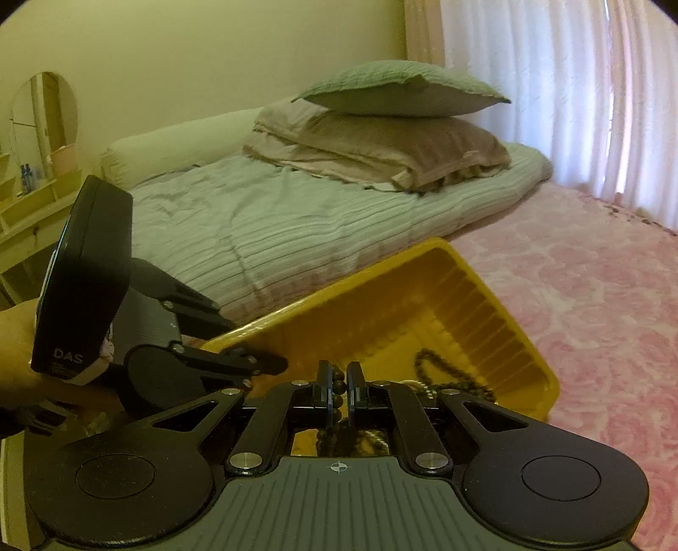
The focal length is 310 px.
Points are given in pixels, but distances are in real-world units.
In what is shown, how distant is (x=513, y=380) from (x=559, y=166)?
174.5 centimetres

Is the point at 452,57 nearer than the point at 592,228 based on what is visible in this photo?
No

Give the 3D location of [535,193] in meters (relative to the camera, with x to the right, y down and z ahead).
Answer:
(0.682, -0.342, 0.905)

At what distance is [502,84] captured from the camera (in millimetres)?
1416

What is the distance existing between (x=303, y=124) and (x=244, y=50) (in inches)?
40.11

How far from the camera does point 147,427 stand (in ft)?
0.20

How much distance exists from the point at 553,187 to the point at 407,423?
1.31 metres

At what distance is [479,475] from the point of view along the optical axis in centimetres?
4.9

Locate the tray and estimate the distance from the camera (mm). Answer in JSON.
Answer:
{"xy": [424, 263], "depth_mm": 313}

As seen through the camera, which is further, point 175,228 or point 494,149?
point 494,149

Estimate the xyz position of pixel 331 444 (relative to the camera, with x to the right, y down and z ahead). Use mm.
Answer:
(-6, 126, 239)

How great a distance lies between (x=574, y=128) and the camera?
1.19m

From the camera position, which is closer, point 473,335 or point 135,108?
point 473,335

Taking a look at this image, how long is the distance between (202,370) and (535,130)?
2.00 metres

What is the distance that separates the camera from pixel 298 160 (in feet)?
2.72

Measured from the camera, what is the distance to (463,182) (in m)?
0.68

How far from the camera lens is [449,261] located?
310mm

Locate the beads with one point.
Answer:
[338,392]

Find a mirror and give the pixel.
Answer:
[43,127]

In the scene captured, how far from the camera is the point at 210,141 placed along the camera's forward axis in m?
1.28
